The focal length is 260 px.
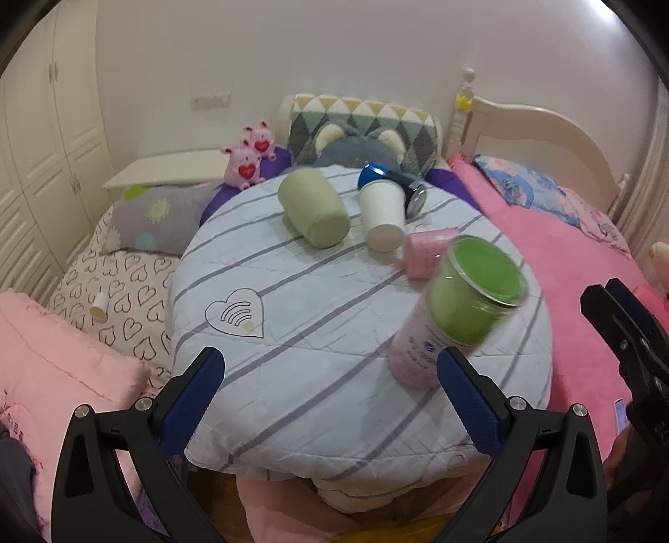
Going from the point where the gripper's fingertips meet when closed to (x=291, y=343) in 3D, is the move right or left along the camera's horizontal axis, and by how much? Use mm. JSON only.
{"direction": "left", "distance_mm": 35}

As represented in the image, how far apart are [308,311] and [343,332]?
1.67 inches

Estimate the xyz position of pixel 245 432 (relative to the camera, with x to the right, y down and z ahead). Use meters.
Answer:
(-0.070, 0.134, 0.181)

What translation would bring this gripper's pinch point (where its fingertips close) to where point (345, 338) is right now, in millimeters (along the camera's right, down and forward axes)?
(16, 27, 116)

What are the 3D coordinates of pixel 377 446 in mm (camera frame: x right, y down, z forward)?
(40, 140, 175)

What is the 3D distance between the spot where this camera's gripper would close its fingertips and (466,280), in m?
0.086

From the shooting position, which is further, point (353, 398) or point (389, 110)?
point (389, 110)

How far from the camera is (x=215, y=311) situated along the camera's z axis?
0.827ft

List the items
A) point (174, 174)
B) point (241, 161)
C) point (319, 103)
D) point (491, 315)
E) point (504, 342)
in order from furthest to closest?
point (174, 174) → point (319, 103) → point (241, 161) → point (504, 342) → point (491, 315)

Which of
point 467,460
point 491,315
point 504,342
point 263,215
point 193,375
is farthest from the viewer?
point 263,215

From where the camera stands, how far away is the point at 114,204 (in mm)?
960

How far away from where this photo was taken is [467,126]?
1008 mm

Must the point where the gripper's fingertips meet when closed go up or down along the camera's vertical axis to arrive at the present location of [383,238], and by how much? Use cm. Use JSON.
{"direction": "up", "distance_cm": 8.2}

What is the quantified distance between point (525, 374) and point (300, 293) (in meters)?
0.281

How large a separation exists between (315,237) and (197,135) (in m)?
1.365

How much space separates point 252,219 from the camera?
1.228 ft

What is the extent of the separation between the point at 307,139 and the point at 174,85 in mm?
898

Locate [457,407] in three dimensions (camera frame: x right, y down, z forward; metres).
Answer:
(0.051, 0.053, 0.083)

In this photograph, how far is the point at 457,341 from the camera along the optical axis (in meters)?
0.157

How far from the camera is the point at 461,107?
915 mm

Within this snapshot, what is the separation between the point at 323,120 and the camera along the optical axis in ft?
3.129

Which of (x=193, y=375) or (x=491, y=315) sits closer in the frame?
(x=193, y=375)

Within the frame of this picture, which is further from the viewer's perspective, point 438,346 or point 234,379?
point 234,379

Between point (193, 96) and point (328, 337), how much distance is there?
1471 millimetres

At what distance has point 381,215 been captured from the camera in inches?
12.48

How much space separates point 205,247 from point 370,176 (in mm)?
285

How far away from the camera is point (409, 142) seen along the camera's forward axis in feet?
3.197
